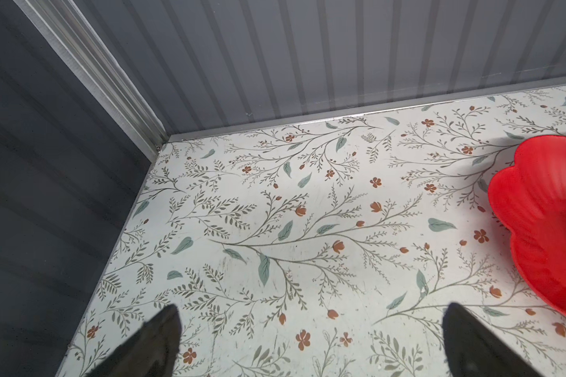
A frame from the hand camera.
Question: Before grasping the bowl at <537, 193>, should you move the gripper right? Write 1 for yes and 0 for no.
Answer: 1

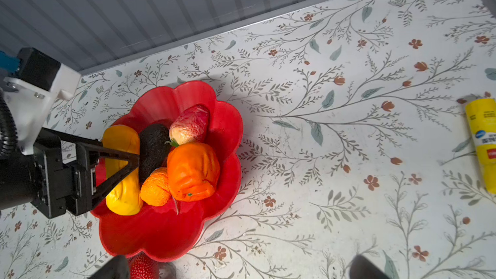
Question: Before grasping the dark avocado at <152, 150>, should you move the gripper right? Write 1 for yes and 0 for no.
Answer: 0

